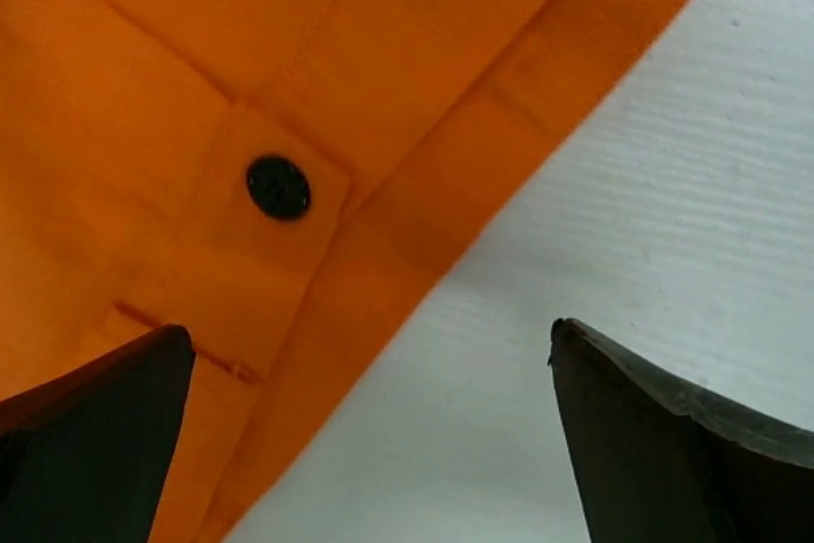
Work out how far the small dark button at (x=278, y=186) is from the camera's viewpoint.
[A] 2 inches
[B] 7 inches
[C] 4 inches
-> B
